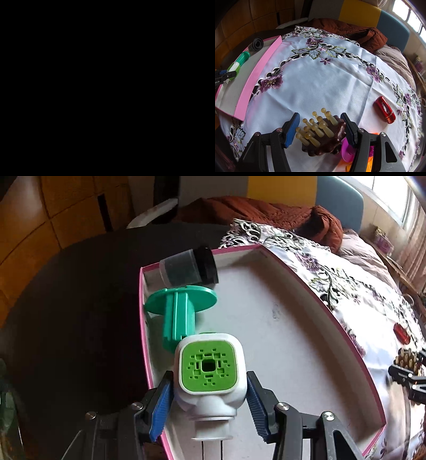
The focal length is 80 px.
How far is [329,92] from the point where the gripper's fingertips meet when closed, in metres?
0.049

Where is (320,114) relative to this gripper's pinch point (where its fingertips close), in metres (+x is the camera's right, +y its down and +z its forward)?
(0.000, 0.001, 0.006)

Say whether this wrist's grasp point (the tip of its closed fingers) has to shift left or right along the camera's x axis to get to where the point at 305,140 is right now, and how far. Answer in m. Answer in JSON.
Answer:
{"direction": "left", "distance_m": 0.018}

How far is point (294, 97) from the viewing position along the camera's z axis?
0.472 ft

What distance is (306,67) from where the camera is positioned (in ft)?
0.598

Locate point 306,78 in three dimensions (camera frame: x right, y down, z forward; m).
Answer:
(-0.028, -0.029, 0.167)

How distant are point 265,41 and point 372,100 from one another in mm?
418

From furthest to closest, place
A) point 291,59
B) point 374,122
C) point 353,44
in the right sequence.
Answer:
point 353,44, point 291,59, point 374,122

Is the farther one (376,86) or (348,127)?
(376,86)

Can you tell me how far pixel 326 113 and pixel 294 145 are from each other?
0.248 ft

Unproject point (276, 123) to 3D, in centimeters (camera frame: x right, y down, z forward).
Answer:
(-7.4, 5.2, 11.7)

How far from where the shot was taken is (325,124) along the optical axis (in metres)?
0.089

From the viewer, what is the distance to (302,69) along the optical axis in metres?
0.178

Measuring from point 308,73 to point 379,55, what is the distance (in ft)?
1.517

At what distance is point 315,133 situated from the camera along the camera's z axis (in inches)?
3.44

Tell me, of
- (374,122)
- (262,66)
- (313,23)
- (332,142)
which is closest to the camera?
(332,142)

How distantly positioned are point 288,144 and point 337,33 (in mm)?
583

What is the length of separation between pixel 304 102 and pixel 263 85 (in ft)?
0.348

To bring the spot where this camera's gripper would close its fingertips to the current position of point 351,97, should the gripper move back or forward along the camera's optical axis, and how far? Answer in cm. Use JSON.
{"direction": "forward", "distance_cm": 2.8}

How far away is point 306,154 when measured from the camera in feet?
0.325

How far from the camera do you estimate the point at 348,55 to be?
22.7 centimetres

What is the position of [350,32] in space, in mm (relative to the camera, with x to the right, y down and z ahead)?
(211, -408, 415)

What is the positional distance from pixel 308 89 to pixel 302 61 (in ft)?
0.281

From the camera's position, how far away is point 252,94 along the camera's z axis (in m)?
0.141

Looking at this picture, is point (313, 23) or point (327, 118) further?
point (313, 23)

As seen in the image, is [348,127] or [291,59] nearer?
[348,127]

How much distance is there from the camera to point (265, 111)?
0.401 feet
